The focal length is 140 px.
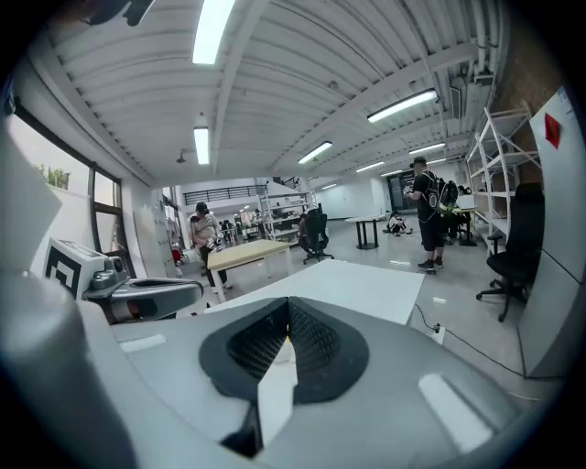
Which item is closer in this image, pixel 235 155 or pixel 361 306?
pixel 361 306

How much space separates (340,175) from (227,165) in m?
3.655

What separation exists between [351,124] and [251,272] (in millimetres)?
3694

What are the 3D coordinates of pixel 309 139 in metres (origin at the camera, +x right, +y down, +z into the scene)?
(0.365, -1.880, 2.569)

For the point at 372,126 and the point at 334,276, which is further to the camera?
the point at 372,126

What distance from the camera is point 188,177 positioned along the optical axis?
10.028ft

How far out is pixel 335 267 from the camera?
749 mm

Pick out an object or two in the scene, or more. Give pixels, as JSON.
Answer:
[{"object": "person", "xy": [428, 215]}]

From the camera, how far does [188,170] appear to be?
2.869m

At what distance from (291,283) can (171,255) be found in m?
3.455

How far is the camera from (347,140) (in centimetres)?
302.5

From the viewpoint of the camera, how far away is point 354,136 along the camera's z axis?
279.5 cm

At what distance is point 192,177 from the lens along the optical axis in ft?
10.277

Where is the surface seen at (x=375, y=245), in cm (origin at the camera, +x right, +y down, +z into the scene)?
(185.0, 33.9, 278.0)

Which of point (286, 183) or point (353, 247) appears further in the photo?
point (286, 183)

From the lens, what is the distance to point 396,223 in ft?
10.917

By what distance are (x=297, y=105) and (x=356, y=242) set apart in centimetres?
323.6

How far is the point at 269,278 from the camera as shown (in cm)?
235.3
